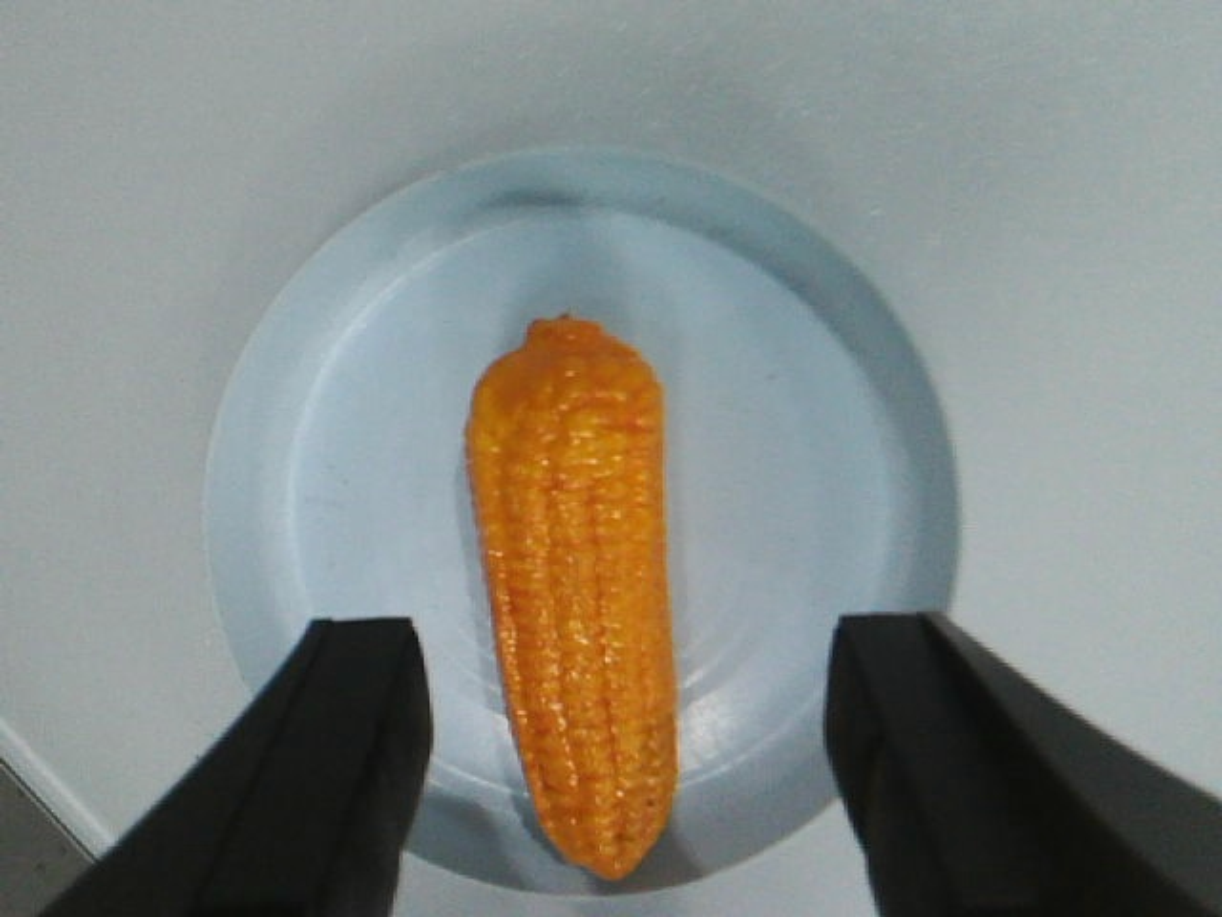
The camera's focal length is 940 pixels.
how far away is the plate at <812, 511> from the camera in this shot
23.9 centimetres
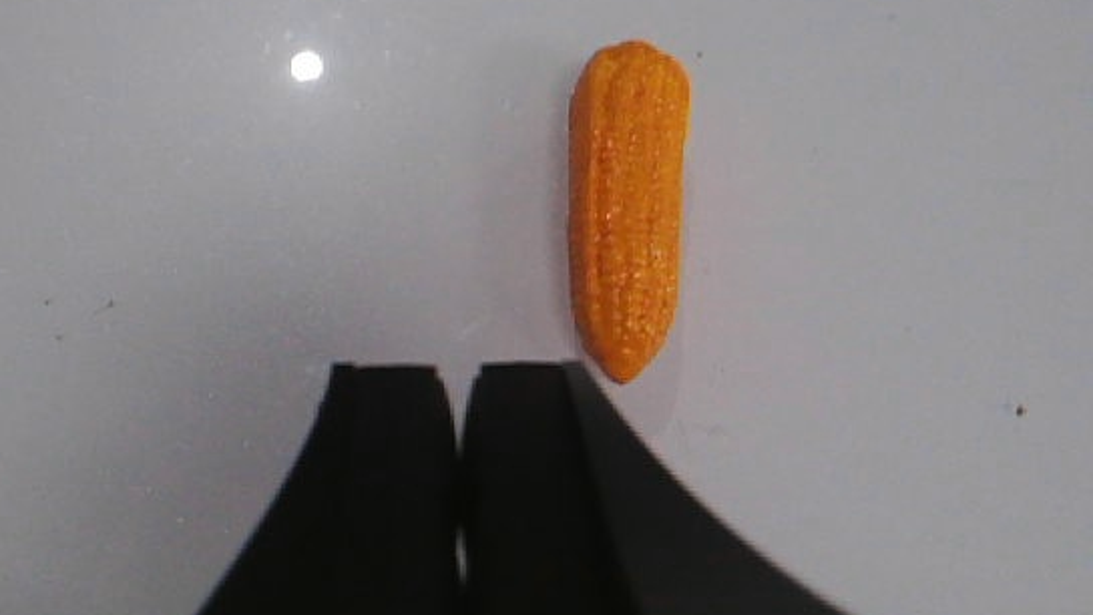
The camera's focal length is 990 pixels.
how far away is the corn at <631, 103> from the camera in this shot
38.0 centimetres
